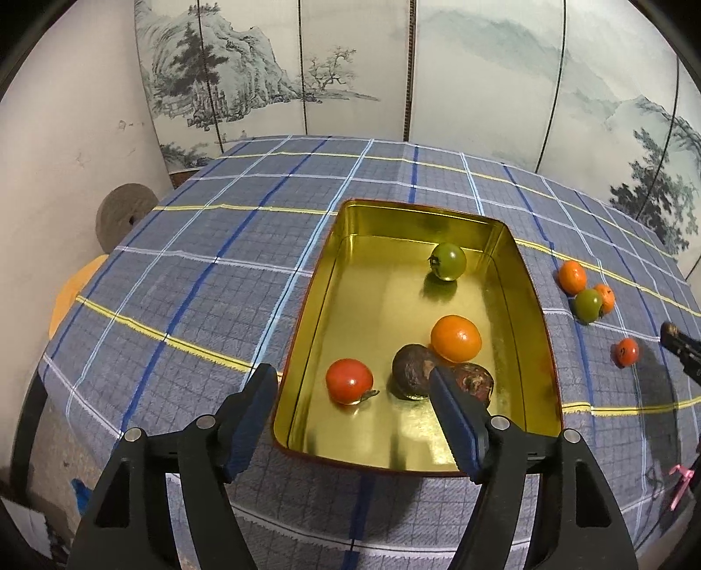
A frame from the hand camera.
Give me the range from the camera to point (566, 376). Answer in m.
Maybe 0.175m.

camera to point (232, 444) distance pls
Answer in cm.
It's about 6.4cm away.

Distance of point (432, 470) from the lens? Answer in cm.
Around 14.8cm.

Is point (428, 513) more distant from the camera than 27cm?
No

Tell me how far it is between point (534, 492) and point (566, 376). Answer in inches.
Estimated: 4.1in.

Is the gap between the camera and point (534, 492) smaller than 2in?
No

